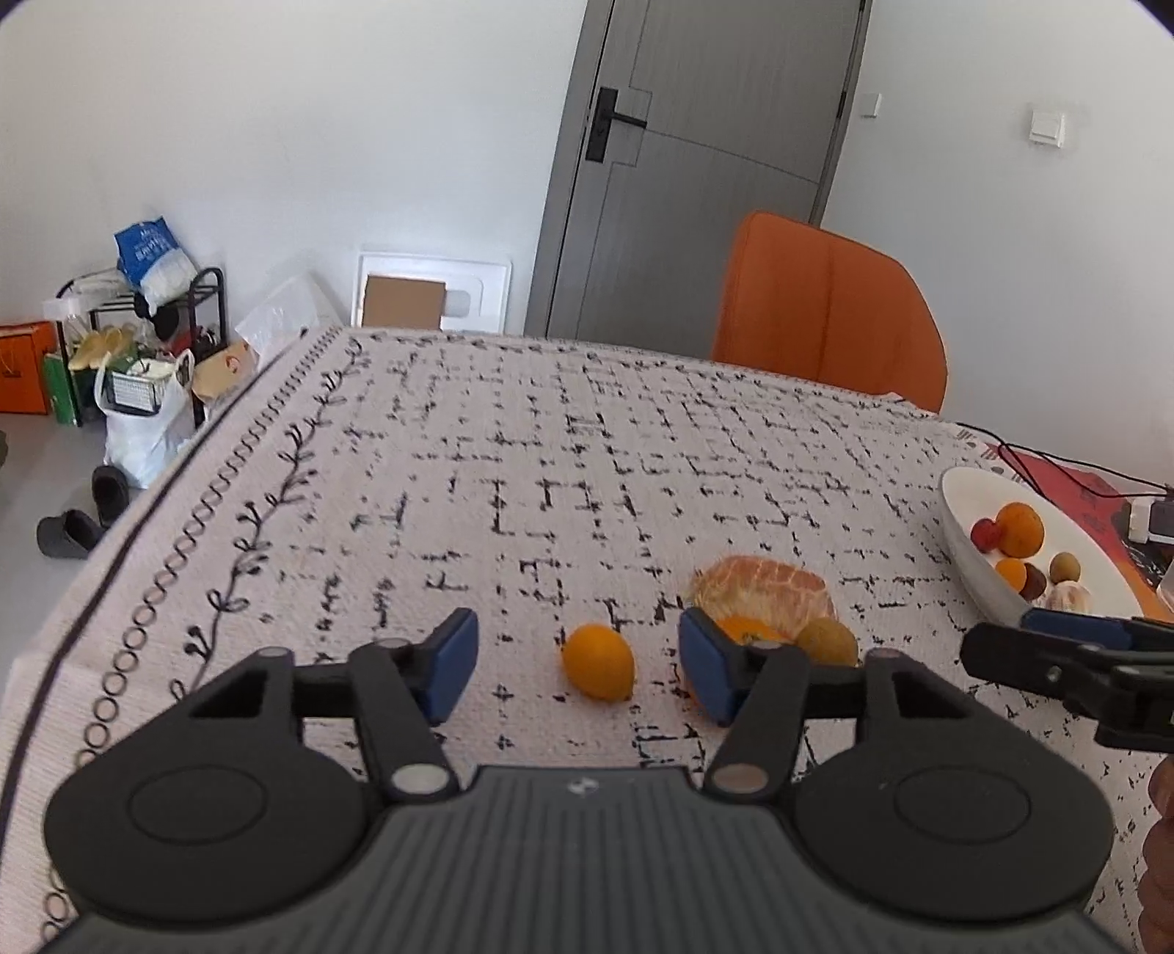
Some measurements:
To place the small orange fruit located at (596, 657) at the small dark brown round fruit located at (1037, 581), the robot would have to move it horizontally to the right in the image.
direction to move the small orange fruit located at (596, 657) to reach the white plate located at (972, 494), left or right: right
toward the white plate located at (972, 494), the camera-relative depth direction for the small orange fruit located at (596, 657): farther
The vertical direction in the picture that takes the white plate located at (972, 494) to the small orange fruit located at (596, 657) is down.
